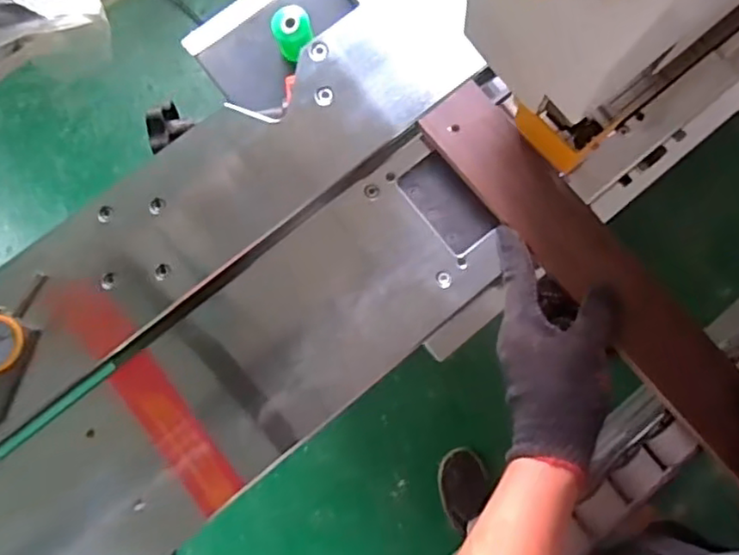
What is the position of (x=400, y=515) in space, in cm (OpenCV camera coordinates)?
(7.1, 48.2, 137.9)

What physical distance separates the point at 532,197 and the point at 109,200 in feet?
1.10

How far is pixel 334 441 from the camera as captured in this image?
137.3 centimetres

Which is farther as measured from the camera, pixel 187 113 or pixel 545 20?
pixel 187 113

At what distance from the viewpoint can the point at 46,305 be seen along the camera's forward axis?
53.4 centimetres

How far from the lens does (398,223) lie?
0.53 metres

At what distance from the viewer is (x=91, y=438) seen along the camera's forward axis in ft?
1.76

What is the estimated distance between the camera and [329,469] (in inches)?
53.86

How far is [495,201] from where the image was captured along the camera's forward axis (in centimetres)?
50.8

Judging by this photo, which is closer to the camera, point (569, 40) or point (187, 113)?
point (569, 40)

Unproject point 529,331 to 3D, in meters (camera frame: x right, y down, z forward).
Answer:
(0.119, 0.039, 0.471)

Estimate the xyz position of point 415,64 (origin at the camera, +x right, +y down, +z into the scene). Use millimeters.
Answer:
(39, -178, 526)

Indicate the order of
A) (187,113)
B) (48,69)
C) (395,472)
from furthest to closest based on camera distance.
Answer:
(187,113) > (395,472) > (48,69)

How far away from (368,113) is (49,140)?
4.230 ft

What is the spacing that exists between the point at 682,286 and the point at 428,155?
1057mm

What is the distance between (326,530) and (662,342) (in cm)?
103.0

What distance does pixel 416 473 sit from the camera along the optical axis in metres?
1.39

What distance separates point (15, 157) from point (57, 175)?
9.4 cm

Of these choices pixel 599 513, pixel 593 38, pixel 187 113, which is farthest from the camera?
pixel 187 113

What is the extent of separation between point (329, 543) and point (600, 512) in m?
0.96

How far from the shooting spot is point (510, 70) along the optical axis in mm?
438

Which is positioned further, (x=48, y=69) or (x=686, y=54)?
(x=686, y=54)

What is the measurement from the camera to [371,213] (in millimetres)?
535
